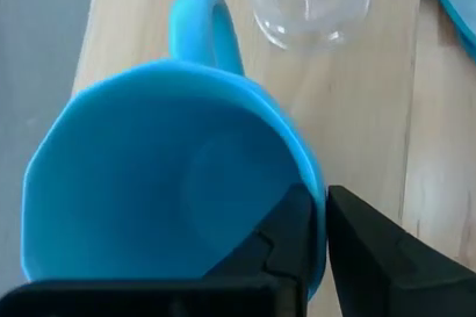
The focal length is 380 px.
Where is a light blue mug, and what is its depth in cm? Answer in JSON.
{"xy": [172, 156], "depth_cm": 15.1}
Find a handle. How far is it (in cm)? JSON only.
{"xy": [203, 43], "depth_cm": 12.3}
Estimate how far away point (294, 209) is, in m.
0.086
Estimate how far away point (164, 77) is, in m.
0.114
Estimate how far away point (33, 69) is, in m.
1.254
